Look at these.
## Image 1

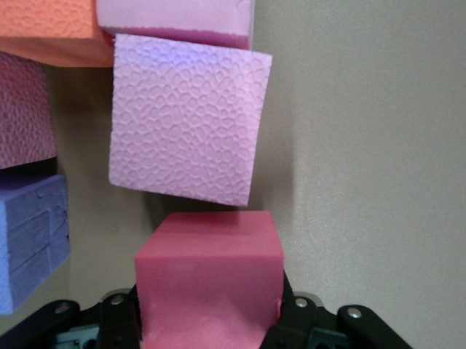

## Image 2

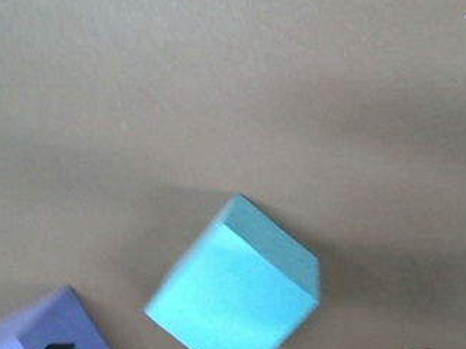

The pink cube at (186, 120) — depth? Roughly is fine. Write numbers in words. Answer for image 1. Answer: eleven centimetres
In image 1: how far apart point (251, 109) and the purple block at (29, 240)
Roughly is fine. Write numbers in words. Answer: fourteen centimetres
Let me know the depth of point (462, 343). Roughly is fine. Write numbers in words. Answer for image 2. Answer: thirty-two centimetres
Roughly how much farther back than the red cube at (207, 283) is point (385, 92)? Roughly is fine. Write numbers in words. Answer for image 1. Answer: five centimetres
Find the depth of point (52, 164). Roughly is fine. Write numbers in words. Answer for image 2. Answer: thirty-three centimetres
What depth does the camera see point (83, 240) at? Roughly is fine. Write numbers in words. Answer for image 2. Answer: thirty-four centimetres
